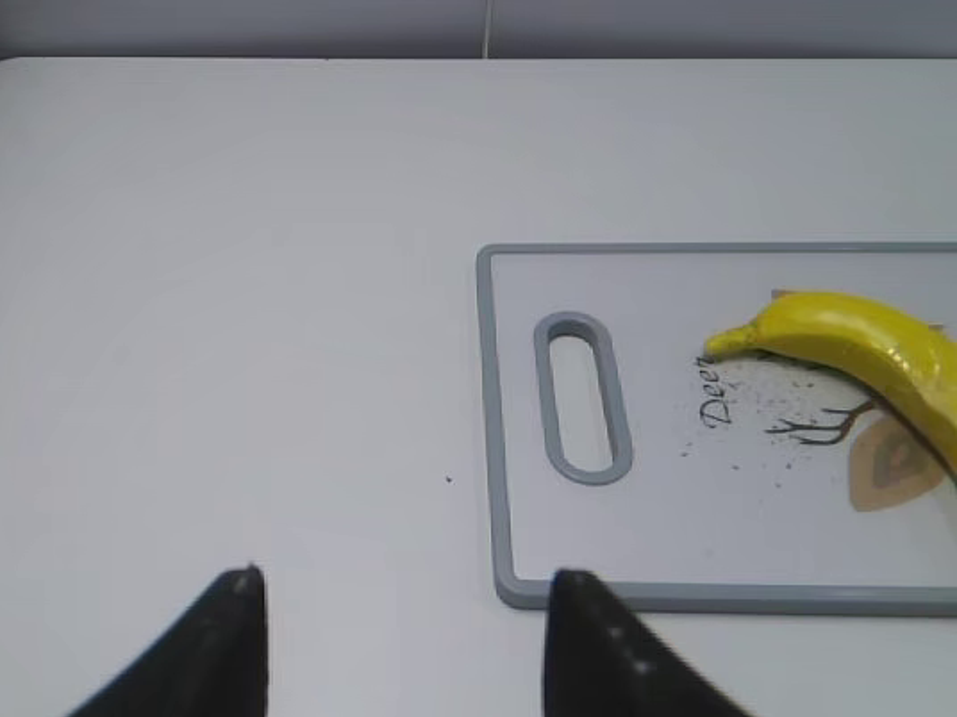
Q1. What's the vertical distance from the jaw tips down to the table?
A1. 8.9 inches

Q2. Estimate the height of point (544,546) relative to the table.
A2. 0.0 inches

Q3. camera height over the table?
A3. 13.4 inches

